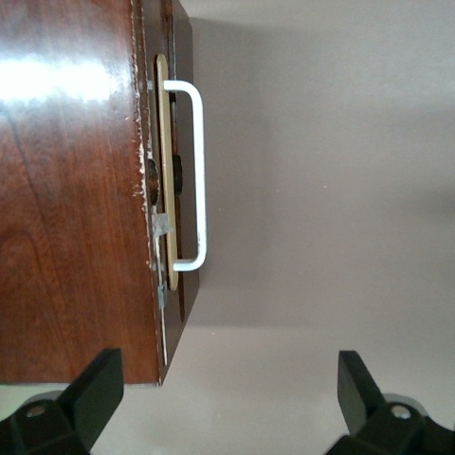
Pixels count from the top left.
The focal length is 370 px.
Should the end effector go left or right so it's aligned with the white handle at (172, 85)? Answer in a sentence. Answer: The side of the gripper that the white handle at (172, 85) is on is the left.
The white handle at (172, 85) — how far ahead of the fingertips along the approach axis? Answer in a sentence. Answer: Along where the gripper points, the separation between its tips and the white handle at (172, 85) is 6.0in.
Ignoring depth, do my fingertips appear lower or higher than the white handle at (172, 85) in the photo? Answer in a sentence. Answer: In the photo, the fingertips appear lower than the white handle at (172, 85).
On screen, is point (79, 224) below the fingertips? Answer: No.
